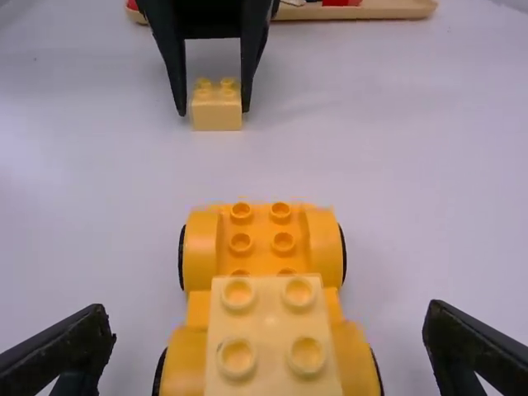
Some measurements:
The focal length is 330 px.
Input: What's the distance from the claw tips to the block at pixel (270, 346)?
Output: 15 mm
